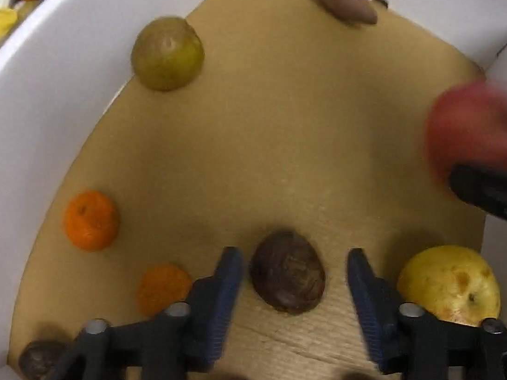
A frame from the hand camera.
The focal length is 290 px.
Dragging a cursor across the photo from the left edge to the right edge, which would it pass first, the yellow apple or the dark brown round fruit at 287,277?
The dark brown round fruit.
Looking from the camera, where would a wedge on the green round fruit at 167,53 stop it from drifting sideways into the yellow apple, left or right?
Right.
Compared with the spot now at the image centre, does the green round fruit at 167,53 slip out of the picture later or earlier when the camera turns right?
Earlier.
